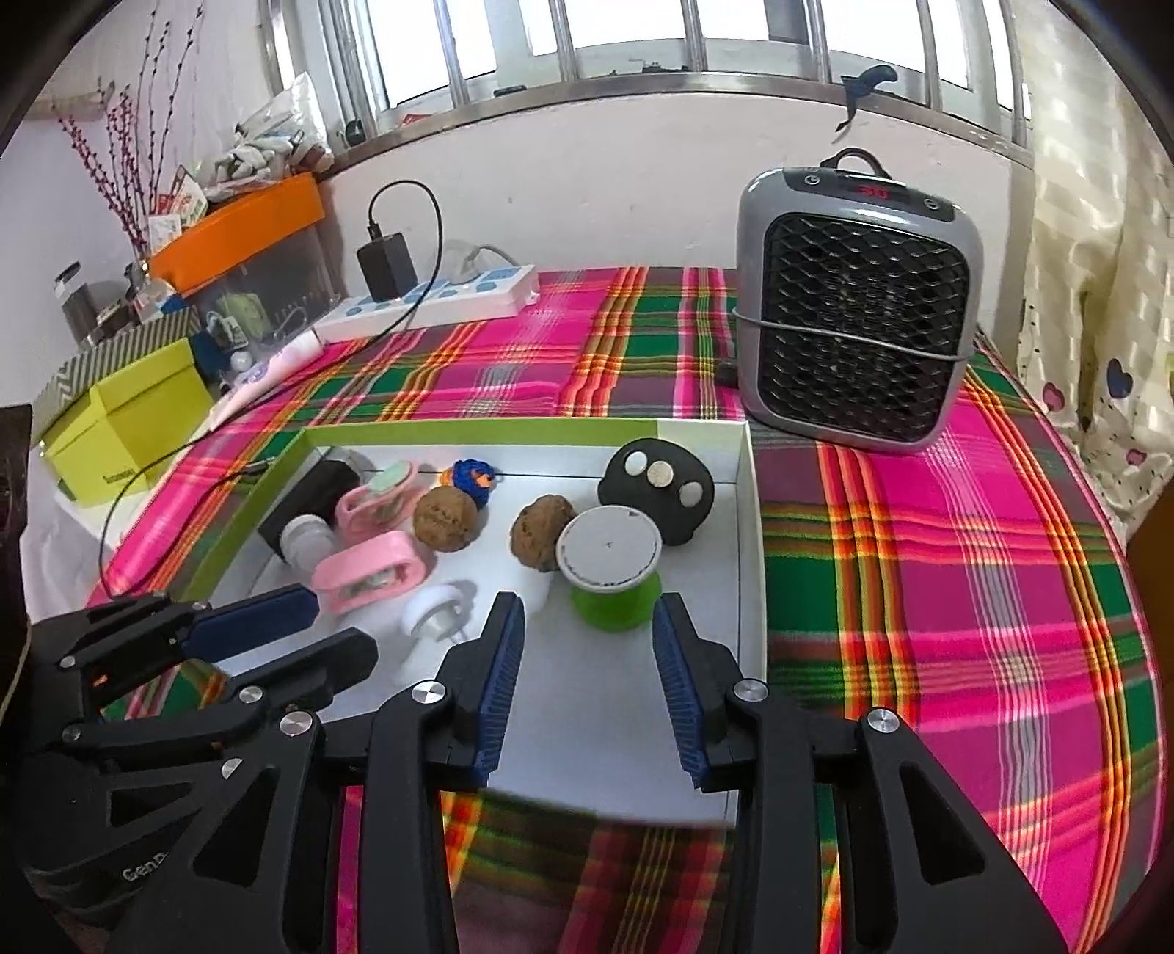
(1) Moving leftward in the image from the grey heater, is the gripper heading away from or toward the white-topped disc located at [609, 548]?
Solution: Toward.
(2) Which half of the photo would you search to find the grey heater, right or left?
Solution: Right.
